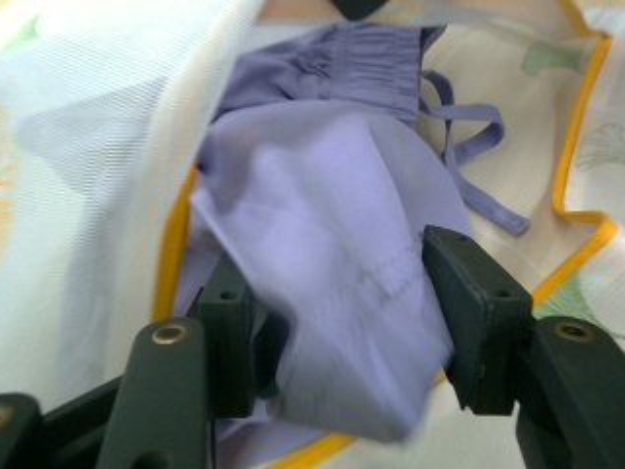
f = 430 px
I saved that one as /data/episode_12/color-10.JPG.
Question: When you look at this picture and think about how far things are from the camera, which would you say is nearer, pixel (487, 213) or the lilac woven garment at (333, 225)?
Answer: The lilac woven garment at (333, 225)

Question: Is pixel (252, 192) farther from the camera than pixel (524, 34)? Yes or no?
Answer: No

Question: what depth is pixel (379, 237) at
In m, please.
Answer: ~0.092 metres

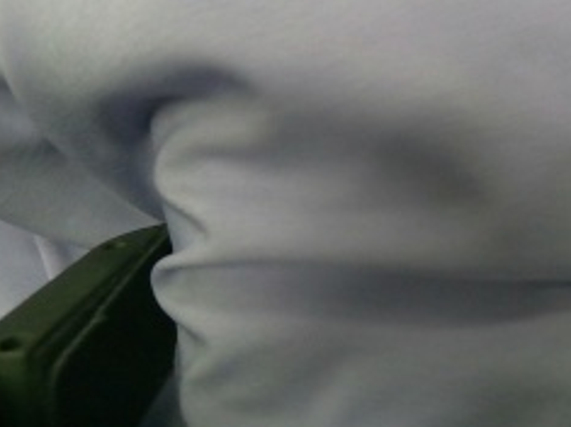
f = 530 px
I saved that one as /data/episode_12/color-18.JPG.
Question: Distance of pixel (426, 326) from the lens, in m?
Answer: ~0.073 metres

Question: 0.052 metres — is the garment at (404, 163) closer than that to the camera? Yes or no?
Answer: No

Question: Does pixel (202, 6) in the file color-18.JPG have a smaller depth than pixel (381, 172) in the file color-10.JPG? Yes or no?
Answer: Yes

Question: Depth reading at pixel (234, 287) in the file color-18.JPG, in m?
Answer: ~0.076 metres

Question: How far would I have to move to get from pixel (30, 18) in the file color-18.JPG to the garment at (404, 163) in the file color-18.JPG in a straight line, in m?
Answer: ~0.058 metres

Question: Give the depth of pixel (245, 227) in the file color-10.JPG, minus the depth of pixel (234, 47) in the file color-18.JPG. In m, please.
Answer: 0.021 metres

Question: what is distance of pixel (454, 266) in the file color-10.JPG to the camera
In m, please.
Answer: ~0.083 metres

